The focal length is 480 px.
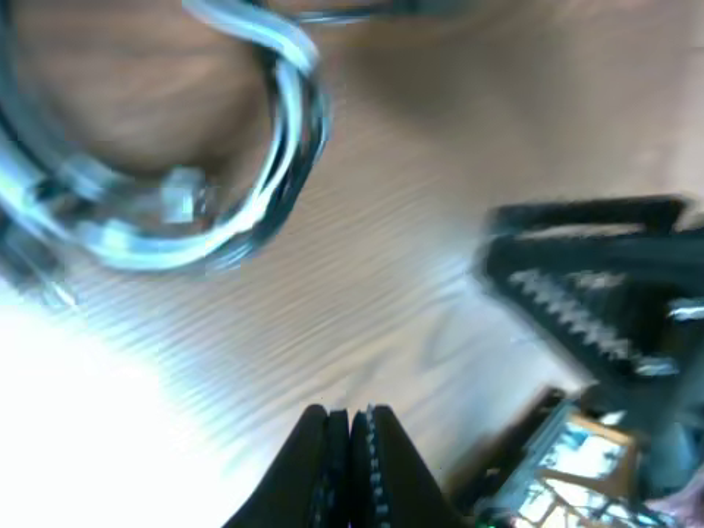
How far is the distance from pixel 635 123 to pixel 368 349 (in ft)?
1.482

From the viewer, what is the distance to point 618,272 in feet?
0.458

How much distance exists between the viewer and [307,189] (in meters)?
0.243

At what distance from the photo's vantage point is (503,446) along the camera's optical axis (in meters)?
0.498

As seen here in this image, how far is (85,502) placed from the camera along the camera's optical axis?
0.200 metres

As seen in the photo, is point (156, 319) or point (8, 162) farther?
point (156, 319)

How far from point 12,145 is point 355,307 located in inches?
7.38

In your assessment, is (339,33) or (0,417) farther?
(339,33)

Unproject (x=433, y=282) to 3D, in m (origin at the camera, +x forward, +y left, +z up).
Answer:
(0.340, -0.058, -0.013)

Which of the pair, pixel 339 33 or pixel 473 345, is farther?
pixel 473 345

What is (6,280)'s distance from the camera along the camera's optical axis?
162 millimetres

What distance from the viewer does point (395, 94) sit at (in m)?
0.269

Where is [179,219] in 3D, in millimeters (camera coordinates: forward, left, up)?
(199, 72, 19)

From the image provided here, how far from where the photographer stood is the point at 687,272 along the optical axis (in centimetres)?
12.9

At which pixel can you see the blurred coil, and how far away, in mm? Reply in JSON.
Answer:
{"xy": [128, 162], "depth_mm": 180}

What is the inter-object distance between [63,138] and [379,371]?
228mm

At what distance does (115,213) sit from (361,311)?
0.512ft

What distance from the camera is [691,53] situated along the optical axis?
2.051ft
